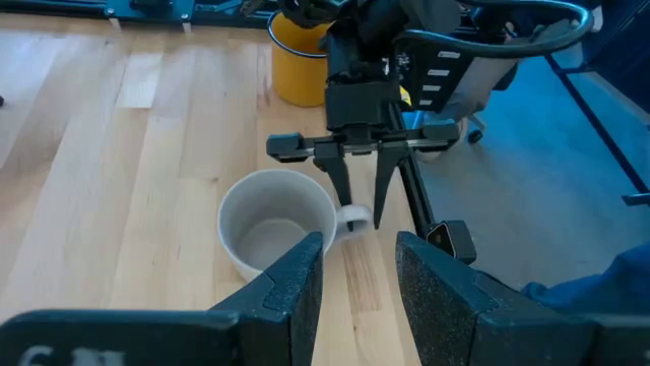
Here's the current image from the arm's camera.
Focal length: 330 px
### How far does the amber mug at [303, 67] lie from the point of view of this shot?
Looking through the camera, the amber mug at [303, 67] is about 17.0 inches away.

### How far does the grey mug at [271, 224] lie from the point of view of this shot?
Looking through the camera, the grey mug at [271, 224] is about 14.6 inches away.

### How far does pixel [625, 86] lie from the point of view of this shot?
Looking through the camera, pixel [625, 86] is about 82.0 inches away.

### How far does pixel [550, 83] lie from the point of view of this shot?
Looking through the camera, pixel [550, 83] is about 83.6 inches away.

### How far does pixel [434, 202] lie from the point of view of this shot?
Looking through the camera, pixel [434, 202] is about 58.3 inches away.

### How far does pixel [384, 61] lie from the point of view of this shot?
Looking through the camera, pixel [384, 61] is about 11.9 inches away.

